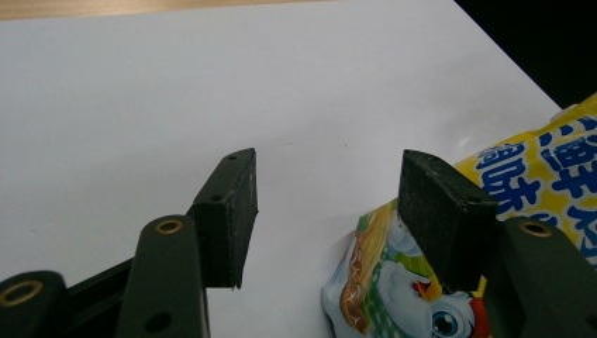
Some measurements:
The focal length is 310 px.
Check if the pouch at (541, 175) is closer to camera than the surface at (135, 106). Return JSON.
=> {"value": true}
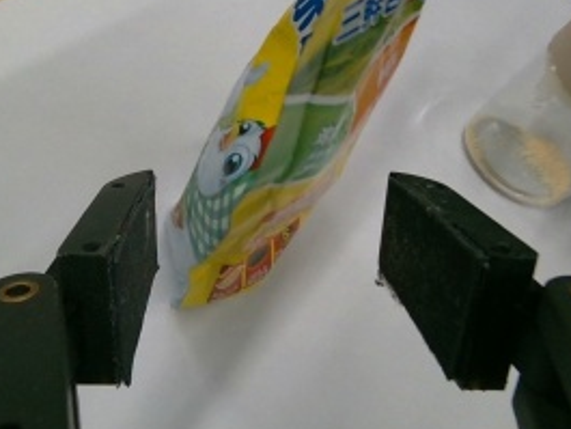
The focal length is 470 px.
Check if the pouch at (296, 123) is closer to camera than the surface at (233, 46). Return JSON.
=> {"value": true}
